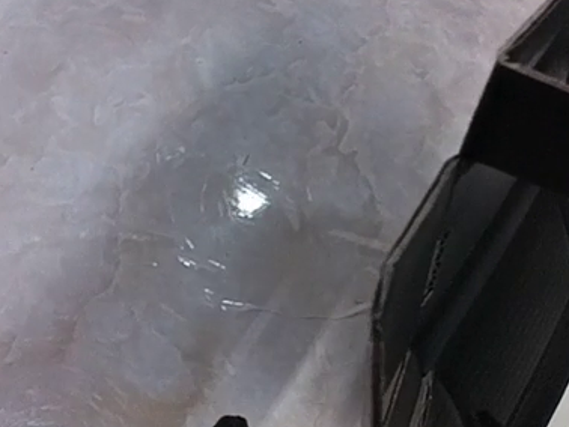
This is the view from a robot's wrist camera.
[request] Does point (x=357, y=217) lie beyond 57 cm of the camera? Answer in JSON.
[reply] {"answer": false}
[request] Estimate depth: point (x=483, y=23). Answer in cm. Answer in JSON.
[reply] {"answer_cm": 38}
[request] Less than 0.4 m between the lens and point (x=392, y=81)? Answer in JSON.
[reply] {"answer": true}
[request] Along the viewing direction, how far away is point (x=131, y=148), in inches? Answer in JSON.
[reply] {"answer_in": 10}
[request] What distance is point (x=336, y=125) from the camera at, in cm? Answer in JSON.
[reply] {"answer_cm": 29}
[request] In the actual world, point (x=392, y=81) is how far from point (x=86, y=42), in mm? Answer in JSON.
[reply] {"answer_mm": 187}
